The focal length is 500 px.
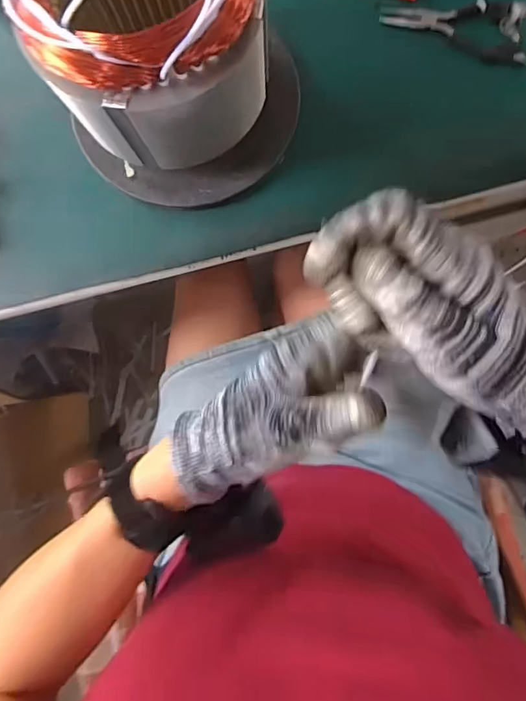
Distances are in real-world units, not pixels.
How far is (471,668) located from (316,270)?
0.184m

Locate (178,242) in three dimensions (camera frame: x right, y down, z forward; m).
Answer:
(-0.072, -0.095, 0.420)

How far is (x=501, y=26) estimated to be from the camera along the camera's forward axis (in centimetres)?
40.3

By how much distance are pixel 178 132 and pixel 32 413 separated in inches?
22.71

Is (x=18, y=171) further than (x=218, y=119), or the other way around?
(x=18, y=171)

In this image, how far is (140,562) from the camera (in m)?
0.334

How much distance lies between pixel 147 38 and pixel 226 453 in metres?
0.228

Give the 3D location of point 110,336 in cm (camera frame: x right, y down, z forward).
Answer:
(-32.8, -4.3, 111.3)

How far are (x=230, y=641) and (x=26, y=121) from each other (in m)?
0.425

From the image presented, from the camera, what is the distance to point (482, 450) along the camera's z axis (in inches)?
11.07

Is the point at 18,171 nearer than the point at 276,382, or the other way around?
the point at 276,382

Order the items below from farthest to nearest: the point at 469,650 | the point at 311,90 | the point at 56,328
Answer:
1. the point at 56,328
2. the point at 311,90
3. the point at 469,650

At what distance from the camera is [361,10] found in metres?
0.412

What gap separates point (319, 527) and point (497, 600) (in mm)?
181

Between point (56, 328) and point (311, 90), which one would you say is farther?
point (56, 328)

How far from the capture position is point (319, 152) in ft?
1.421

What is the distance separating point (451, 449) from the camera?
0.964ft

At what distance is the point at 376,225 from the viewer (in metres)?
0.189

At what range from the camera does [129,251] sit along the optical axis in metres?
0.422

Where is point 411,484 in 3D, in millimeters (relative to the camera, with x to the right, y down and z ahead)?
(146, 124, 527)

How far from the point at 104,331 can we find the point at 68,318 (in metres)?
0.080

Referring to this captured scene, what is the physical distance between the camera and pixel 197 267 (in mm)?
428

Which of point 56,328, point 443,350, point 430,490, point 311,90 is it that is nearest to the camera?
point 443,350
